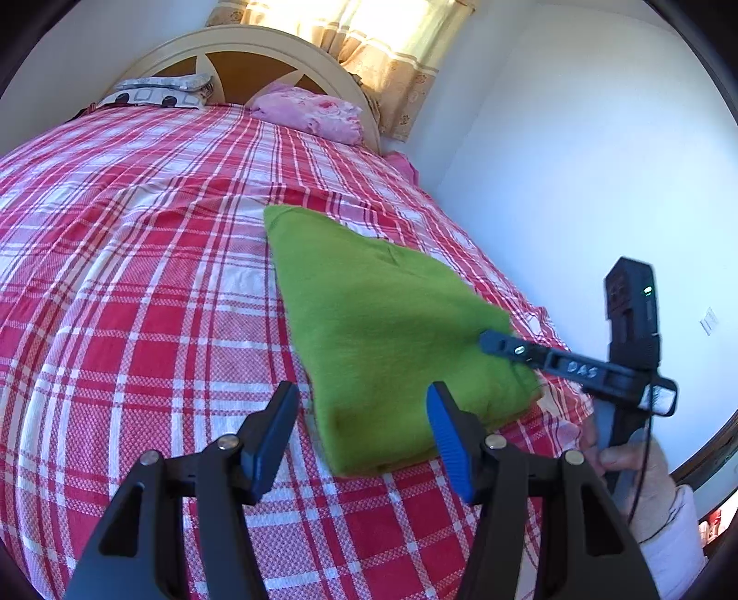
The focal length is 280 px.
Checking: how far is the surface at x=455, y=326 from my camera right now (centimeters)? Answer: Approximately 21.7 cm.
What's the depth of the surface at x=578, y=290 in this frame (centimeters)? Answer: Around 110.3 cm.
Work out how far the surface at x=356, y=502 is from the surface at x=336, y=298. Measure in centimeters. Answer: Just about 13.3 cm.
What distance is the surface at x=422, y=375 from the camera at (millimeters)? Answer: I'd say 186 mm.
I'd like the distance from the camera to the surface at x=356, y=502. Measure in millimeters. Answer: 139 mm.
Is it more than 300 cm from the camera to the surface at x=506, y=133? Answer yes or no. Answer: No
